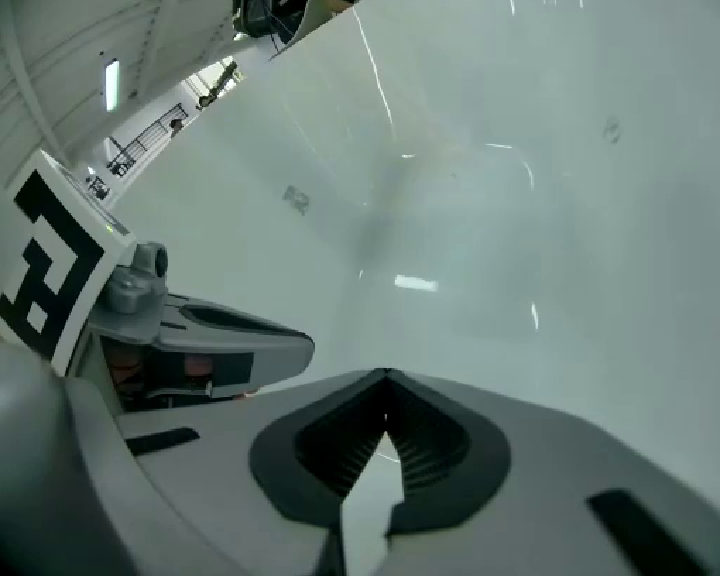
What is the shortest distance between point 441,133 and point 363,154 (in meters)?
0.246

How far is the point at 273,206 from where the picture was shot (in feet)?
1.219

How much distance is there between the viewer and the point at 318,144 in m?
0.440

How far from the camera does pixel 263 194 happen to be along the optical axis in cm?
35.6

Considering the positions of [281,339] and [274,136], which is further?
[274,136]

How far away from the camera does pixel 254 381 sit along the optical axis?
11.6 cm

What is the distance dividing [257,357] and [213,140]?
380mm

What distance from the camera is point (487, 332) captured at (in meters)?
0.290

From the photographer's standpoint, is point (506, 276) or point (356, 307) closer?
point (506, 276)

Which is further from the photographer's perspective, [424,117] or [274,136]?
[424,117]

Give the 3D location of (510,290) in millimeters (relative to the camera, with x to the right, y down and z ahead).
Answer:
(240, 7, 293)

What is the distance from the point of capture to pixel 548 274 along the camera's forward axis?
0.260 metres

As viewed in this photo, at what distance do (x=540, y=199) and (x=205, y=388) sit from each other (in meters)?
0.533

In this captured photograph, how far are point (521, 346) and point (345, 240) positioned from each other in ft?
1.317

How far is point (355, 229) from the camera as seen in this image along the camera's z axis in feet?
1.665

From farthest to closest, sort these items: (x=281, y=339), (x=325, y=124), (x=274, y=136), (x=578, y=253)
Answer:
(x=325, y=124) → (x=274, y=136) → (x=578, y=253) → (x=281, y=339)

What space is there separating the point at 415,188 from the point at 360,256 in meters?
0.241

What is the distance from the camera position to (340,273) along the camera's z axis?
462mm

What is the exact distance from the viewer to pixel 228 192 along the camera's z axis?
30.9cm

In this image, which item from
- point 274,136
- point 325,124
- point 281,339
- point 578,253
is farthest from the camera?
point 325,124

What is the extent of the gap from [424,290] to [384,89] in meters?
0.601

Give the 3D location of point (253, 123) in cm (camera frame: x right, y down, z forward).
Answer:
(-21.6, -31.2, 32.8)

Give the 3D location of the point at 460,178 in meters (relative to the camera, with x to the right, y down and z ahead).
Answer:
(0.250, -0.273, 0.455)
